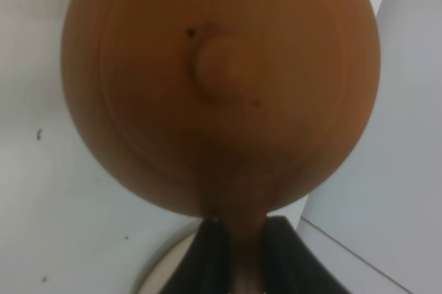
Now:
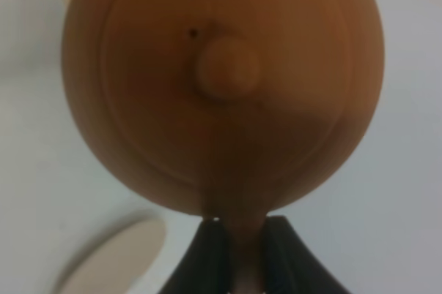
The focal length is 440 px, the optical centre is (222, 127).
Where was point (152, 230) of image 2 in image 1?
hidden
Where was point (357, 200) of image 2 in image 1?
[436, 188]
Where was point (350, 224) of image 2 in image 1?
[432, 214]
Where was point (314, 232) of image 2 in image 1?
[396, 228]
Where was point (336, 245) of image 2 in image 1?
[422, 239]
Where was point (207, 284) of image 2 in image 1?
on the gripper
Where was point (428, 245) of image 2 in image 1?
out of view
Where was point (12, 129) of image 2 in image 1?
[67, 150]
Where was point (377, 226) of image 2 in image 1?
out of view
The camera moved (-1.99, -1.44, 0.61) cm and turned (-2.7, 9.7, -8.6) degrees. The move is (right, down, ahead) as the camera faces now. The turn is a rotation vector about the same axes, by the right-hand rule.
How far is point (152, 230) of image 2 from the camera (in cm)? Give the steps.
Match in image 1: hidden, so can't triangulate
Depth by eye ≈ 38.6 cm
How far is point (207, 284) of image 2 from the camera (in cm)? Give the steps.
Match in image 1: it moves with the camera, so can't triangulate
Depth by eye ≈ 8.4 cm
